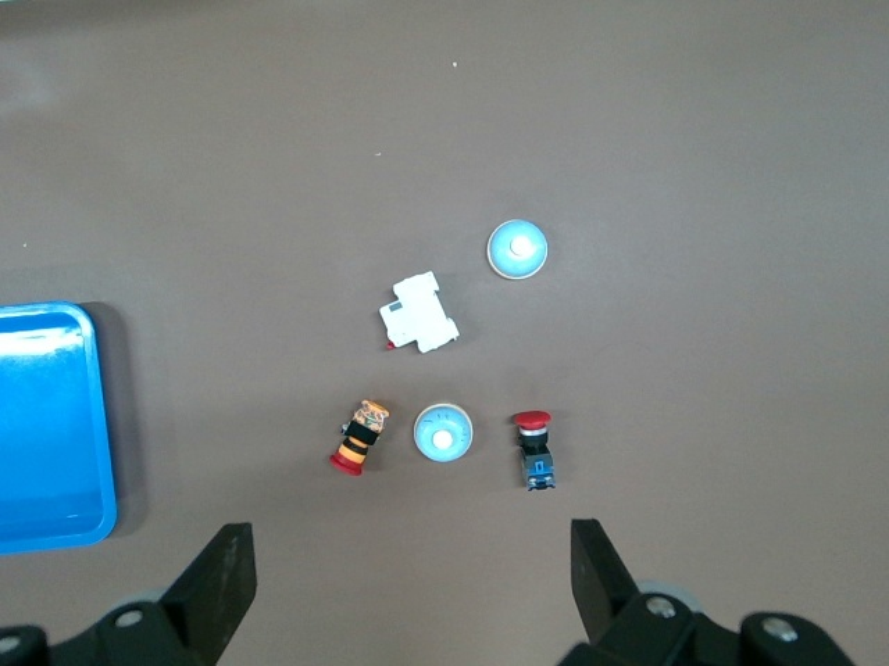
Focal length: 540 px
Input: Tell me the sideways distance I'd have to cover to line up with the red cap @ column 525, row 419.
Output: 0.097 m to the right.
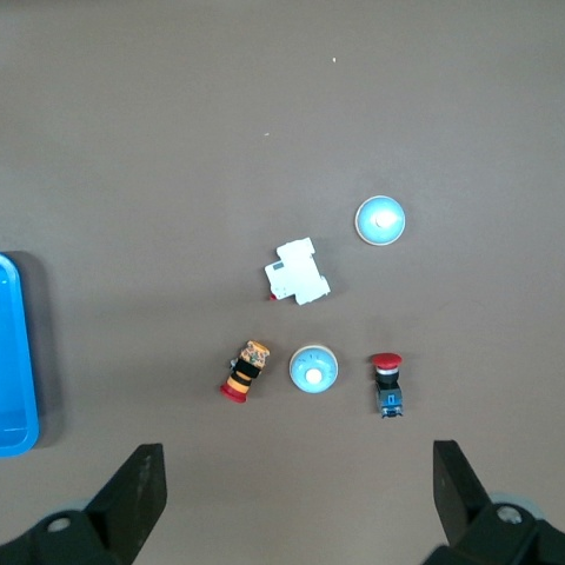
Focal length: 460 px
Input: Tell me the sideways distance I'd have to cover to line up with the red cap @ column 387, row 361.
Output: 0.091 m to the right.
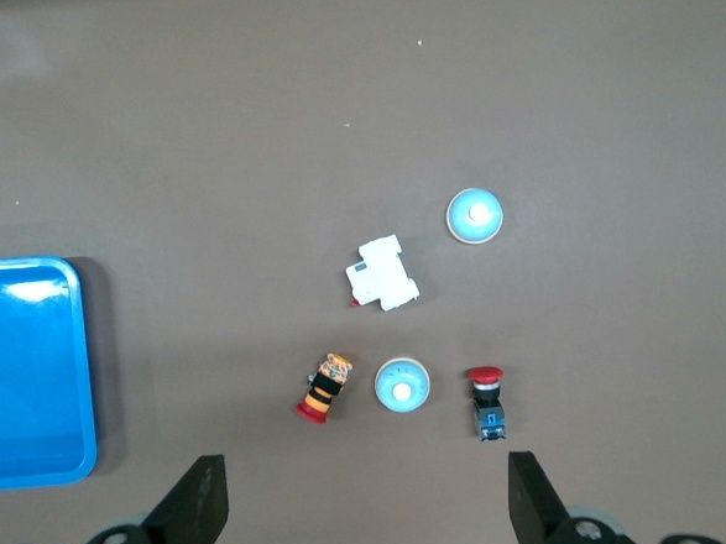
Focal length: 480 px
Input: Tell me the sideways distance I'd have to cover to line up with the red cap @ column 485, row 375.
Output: 0.112 m to the right.
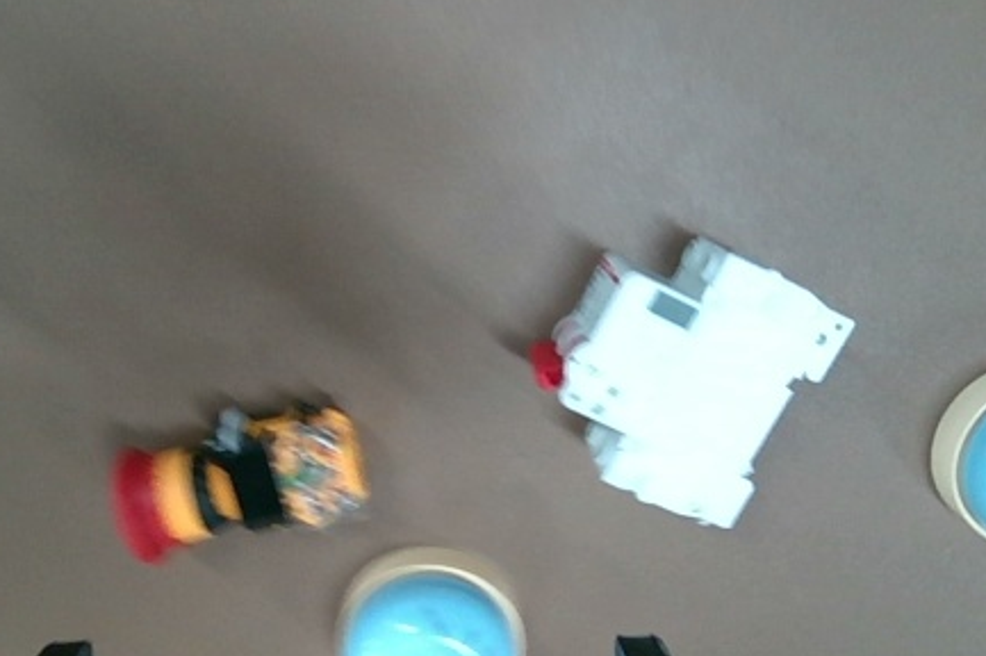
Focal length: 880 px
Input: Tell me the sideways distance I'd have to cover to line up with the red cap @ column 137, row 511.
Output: 0.075 m to the left.
